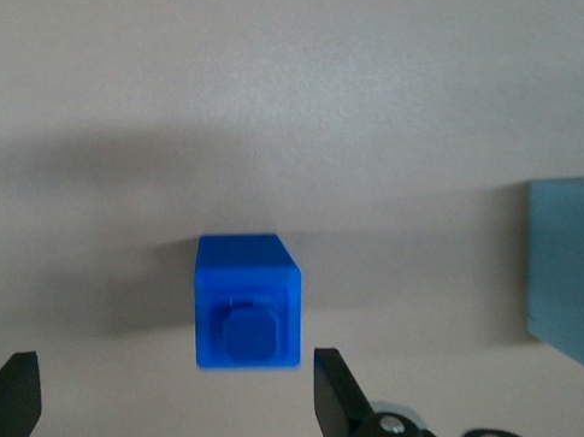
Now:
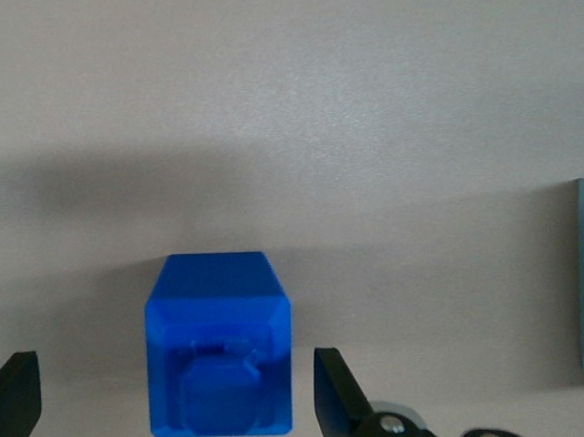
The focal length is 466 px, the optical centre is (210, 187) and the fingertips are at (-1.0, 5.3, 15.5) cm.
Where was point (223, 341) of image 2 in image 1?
[253, 298]
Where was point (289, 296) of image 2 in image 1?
[300, 268]
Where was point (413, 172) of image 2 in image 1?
[398, 172]
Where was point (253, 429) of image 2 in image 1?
[274, 358]
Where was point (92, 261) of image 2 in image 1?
[138, 239]
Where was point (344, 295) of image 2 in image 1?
[341, 269]
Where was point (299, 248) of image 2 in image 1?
[306, 231]
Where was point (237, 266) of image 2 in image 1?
[258, 244]
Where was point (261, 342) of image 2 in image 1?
[280, 301]
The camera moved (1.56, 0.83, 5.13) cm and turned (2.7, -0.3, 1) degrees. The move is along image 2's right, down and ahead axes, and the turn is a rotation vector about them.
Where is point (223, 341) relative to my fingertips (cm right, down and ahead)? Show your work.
Same point in image 1: (253, 298)
Lens distortion: small
Without the rotation = (253, 298) rotated by (-2.7, 0.3, -1) degrees = (258, 321)
Shift in x = 258 - 223 = 35 px
Pixels from centre = 258 - 210 = 48 px
Depth = (focal length × move right - pixels from centre × move ahead) / shift = (466 × 1.56 - 48 × 5.13) / 35 = (726.96 - 246.24) / 35 = 480.72 / 35 = 13.7 cm
Right of the camera = (x - centre x) × depth / focal length = (223 - 210) × 13.7 / 466 = 0.4 cm
Down from the camera = (y - centre y) × depth / focal length = (341 - 187) × 13.7 / 466 = 4.5 cm
From the fingertips = (right, down, depth) - fingertips = (0.4, 4.5, 13.7) - (-1.0, 5.3, 15.5) = (1.4, -0.8, -1.8) cm
If I closed now, would that point be between the fingertips? yes
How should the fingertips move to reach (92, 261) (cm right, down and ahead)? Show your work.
Same point in image 1: (138, 239)
Lens distortion: small
Without the rotation = (138, 239) rotated by (-2.7, 0.3, -1) degrees = (141, 263)
Shift in x = 141 - 92 = 49 px
Pixels from centre = 141 - 210 = -69 px
Depth = (focal length × move right - pixels from centre × move ahead) / shift = (466 × 1.56 - (-69) × 5.13) / 49 = (726.96 - (-353.97)) / 49 = 1080.93 / 49 = 22.1 cm
Right of the camera = (x - centre x) × depth / focal length = (92 - 210) × 22.1 / 466 = -5.6 cm
Down from the camera = (y - centre y) × depth / focal length = (261 - 187) × 22.1 / 466 = 3.5 cm
From the fingertips = (right, down, depth) - fingertips = (-5.6, 3.5, 22.1) - (-1.0, 5.3, 15.5) = (-4.6, -1.8, 6.6) cm
If I closed now, would that point be between the fingertips? no
